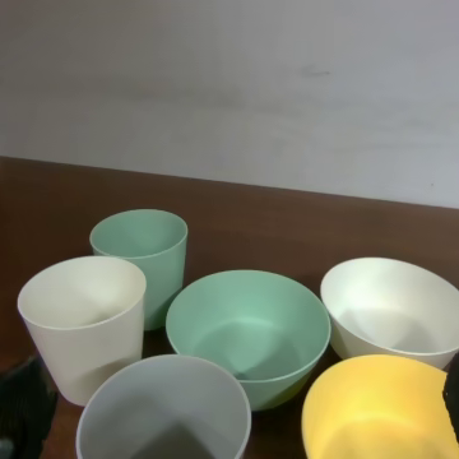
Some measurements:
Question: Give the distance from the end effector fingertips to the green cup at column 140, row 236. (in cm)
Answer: approx. 29.7 centimeters

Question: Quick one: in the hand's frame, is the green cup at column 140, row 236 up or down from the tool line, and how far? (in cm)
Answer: down by 9.7 centimeters

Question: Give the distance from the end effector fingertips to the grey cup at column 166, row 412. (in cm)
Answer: approx. 15.9 centimeters

